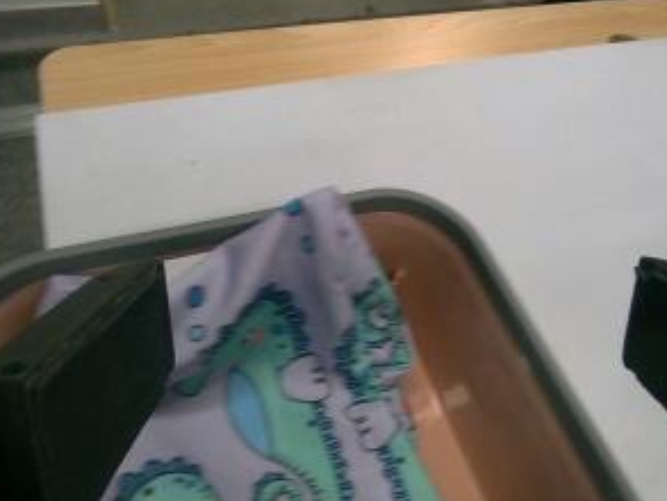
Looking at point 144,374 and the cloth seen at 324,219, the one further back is the cloth seen at 324,219.
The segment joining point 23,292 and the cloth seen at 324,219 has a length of 11 centimetres.
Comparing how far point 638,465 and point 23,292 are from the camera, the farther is point 638,465.
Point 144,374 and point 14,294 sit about 12 centimetres from each other.
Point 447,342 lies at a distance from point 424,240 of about 5 centimetres.
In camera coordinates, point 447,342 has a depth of 23 centimetres.
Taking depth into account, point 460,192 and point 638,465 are 19 centimetres apart.
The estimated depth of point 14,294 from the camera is 17 centimetres.
